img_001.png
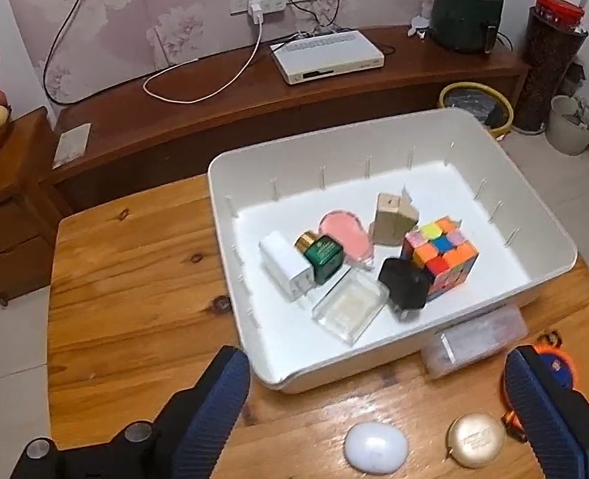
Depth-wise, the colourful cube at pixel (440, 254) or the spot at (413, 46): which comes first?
colourful cube at pixel (440, 254)
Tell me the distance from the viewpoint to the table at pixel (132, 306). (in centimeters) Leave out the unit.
40.0
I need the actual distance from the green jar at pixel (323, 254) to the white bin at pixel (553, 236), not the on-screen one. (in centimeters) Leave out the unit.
23.1
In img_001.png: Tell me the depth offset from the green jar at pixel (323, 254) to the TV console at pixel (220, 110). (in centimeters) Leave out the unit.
69.8
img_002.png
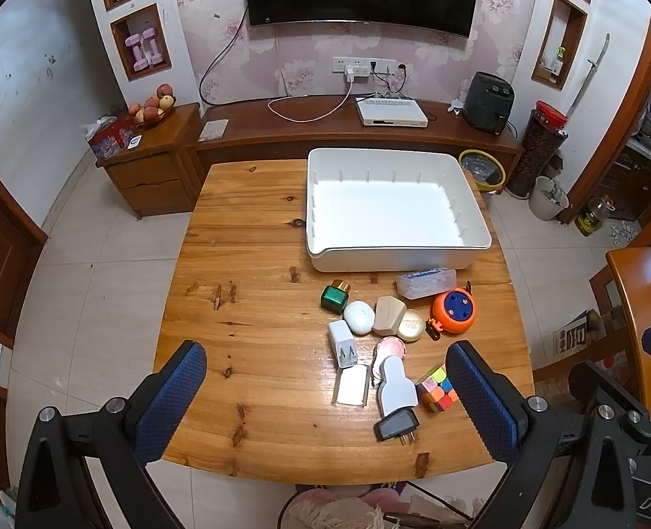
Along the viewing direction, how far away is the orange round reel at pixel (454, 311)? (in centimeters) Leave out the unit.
41.7
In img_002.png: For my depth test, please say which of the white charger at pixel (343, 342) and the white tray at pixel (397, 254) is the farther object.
white tray
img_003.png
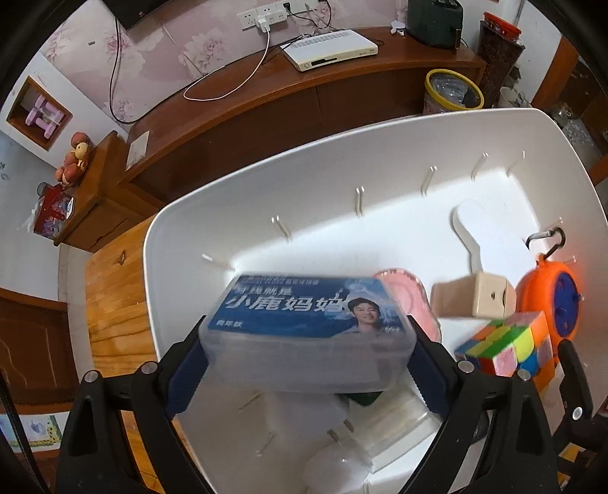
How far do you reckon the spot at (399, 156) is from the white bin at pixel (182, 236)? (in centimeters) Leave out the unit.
13.6
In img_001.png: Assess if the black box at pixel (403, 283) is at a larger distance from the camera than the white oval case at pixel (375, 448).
Yes.
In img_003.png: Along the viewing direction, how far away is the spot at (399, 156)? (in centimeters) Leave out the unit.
12.2
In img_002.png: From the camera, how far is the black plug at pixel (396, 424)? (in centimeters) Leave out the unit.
34.1
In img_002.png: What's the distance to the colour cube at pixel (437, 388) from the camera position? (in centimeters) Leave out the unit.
33.8
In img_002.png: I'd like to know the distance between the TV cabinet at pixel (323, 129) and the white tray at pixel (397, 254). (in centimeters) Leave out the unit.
96.2
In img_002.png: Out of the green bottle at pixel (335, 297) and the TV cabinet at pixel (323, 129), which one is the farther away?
TV cabinet
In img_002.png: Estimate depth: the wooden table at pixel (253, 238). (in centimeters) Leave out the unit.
52.6
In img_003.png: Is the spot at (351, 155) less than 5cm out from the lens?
No.
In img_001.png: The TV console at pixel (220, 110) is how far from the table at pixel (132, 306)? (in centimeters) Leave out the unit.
80.2
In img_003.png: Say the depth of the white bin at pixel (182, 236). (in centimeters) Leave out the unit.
12.3
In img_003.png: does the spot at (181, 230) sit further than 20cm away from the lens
No.
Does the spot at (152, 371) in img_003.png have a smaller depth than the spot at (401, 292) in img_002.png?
Yes.
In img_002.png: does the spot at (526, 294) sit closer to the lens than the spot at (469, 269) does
No.
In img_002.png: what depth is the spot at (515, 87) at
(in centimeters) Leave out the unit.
112.8
